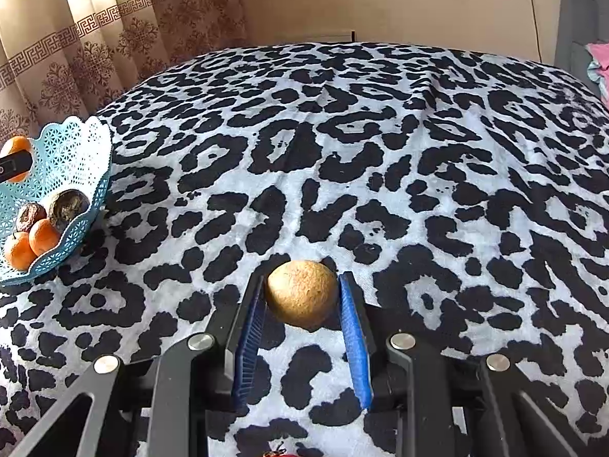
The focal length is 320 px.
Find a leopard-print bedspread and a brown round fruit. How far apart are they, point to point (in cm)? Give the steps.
Leopard-print bedspread: pixel (483, 198), depth ≈ 21.0 cm
Brown round fruit: pixel (302, 289), depth ≈ 10.8 cm
Gap in the image plane ≈ 13.9 cm
Depth gap = 21.0 - 10.8 = 10.2 cm
Distance = √(gap in the image plane² + depth gap²) = √(13.9² + 10.2²) = 17.2 cm
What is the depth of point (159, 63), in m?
0.973
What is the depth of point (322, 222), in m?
0.221
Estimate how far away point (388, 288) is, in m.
0.179
